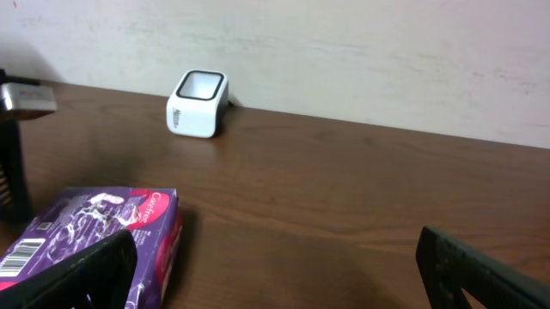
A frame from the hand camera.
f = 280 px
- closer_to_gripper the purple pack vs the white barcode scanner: The purple pack.
